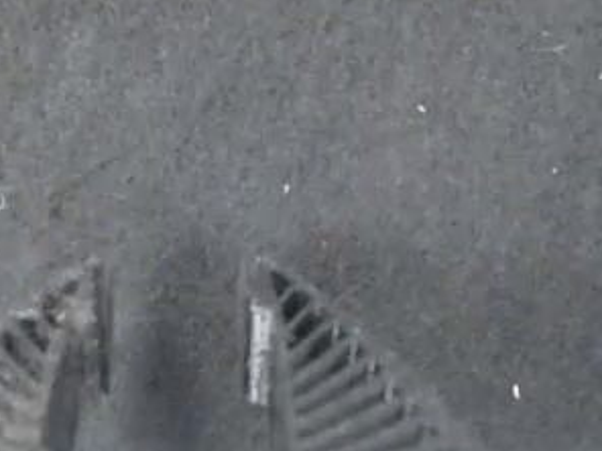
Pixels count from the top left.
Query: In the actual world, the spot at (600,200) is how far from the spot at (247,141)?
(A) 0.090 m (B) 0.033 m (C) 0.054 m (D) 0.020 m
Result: C
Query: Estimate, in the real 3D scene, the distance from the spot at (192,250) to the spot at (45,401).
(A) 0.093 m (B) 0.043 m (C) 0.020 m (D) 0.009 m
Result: B
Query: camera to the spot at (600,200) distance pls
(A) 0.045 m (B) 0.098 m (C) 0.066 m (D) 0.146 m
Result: D
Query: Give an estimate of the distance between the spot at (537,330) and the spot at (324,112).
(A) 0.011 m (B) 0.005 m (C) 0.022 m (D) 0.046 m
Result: D
